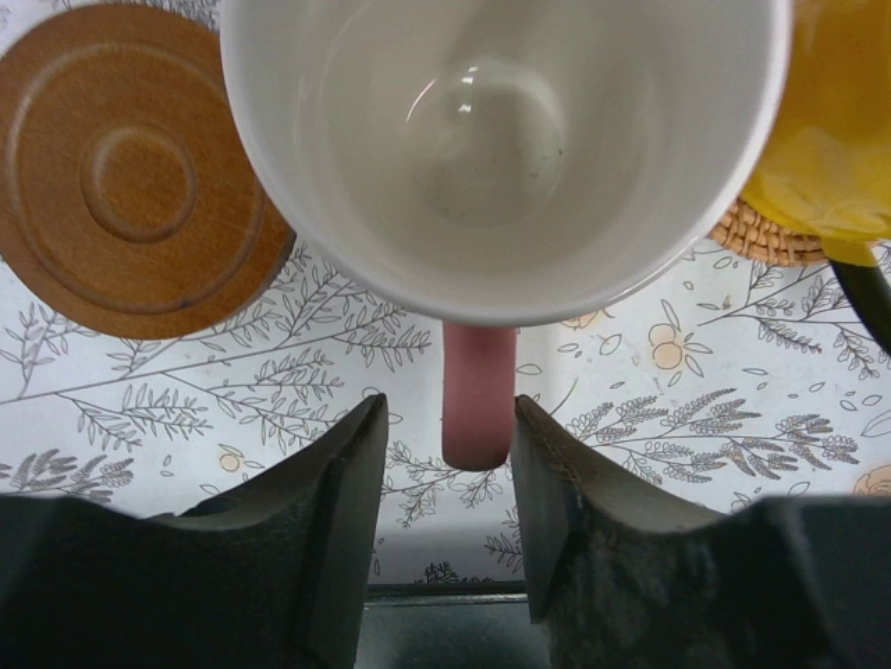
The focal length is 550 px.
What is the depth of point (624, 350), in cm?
19.8
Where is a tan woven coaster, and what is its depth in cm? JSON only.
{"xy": [759, 234], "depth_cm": 18.4}
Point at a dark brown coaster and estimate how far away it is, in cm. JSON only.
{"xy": [131, 167], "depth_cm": 18.4}
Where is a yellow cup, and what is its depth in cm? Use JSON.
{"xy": [836, 126], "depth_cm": 11.6}
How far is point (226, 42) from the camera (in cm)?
7.8
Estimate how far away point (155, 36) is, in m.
0.17
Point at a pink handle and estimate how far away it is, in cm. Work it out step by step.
Pixel: (481, 397)
Edges: (443, 396), (512, 398)
Size in pixels = √((512 - 443)² + (398 - 396)²) = 69 px
Actual size ≈ 1.4 cm
Distance from the camera = focal length · actual size / size in pixels = 550 · 1.4 / 69 = 11.2 cm
